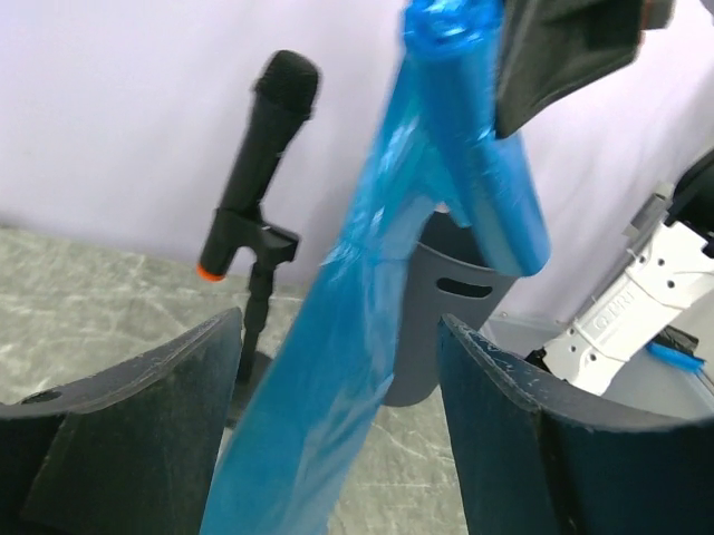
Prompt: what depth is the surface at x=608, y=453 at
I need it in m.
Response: It's about 0.049 m away.

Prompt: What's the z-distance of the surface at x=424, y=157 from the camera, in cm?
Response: Somewhere near 12.7 cm.

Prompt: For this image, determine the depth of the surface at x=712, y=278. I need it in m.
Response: The camera is 0.377 m from the surface at x=712, y=278.

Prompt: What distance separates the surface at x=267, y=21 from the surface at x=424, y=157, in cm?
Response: Estimated: 49.7 cm.

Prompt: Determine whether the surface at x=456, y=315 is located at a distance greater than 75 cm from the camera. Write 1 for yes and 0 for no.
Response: 0

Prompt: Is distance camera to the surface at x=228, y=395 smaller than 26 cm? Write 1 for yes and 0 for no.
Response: 1

